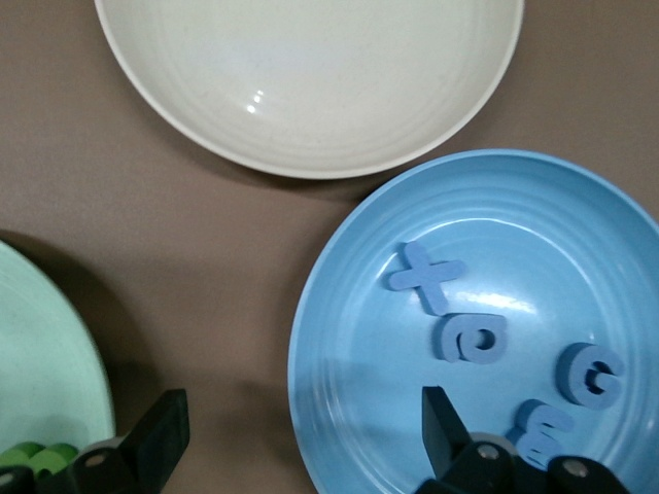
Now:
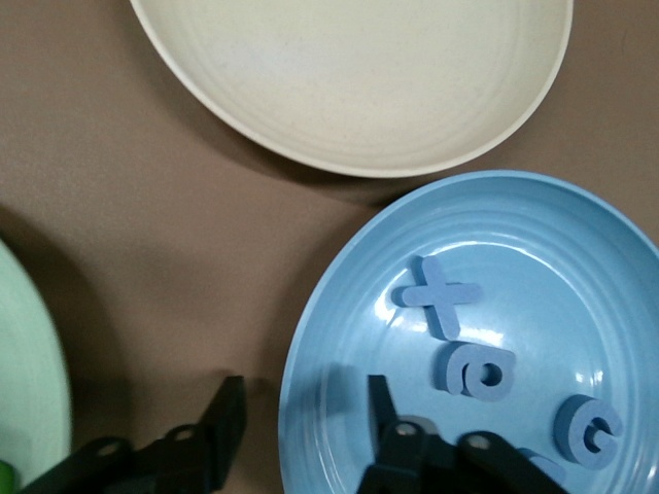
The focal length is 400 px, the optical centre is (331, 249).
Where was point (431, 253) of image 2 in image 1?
[413, 238]
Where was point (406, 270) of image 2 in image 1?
[389, 255]
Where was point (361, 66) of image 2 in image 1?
[330, 72]
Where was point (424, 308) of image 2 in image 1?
[413, 289]
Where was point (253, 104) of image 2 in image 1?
[234, 124]
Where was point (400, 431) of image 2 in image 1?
on the gripper
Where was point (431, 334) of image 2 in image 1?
[423, 312]
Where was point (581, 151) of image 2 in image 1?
[559, 119]
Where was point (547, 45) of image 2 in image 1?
[505, 24]
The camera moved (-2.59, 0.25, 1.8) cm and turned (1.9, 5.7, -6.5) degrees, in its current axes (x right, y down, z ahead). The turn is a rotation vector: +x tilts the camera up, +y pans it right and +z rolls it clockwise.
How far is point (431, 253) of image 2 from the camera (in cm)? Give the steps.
In image 1: (413, 238)
Lens distortion: small
With the camera's turn undone = (413, 238) rotated by (-1.9, -5.7, 6.5) degrees = (372, 258)
Shift in x = 372 - 431 = -59 px
Pixels from centre = 372 - 331 = 41 px
Depth = (focal length * move right - pixels from centre * move ahead) / shift = (400 * (-2.59) - 41 * 1.8) / (-59) = (-1036 - 73.8) / (-59) = -1109.8 / (-59) = 18.8 cm
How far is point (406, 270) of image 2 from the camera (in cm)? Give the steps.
In image 1: (389, 255)
Lens distortion: small
With the camera's turn undone = (389, 255) rotated by (-1.9, -5.7, 6.5) degrees = (347, 272)
Shift in x = 347 - 406 = -59 px
Pixels from centre = 347 - 331 = 16 px
Depth = (focal length * move right - pixels from centre * move ahead) / shift = (400 * (-2.59) - 16 * 1.8) / (-59) = (-1036 - 28.8) / (-59) = -1064.8 / (-59) = 18.0 cm
